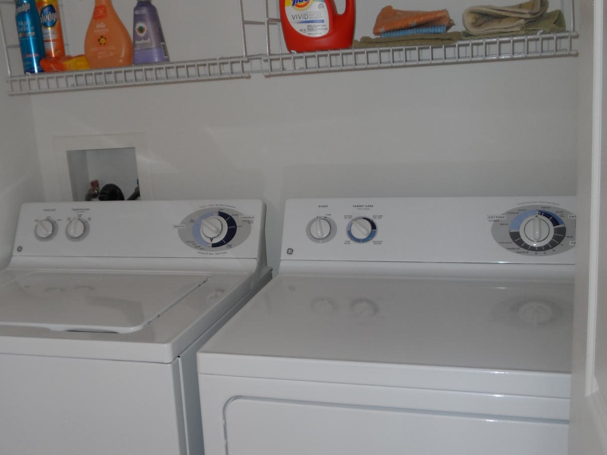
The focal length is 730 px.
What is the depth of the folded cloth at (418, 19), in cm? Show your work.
Edges: (375, 22), (453, 22)
True size ≈ 16.5 cm
Size in pixels = 453 − 375 = 78 px
Distance from the camera = focal length × true size ÷ size in pixels = 730 × 16.5 ÷ 78 = 154.4 cm
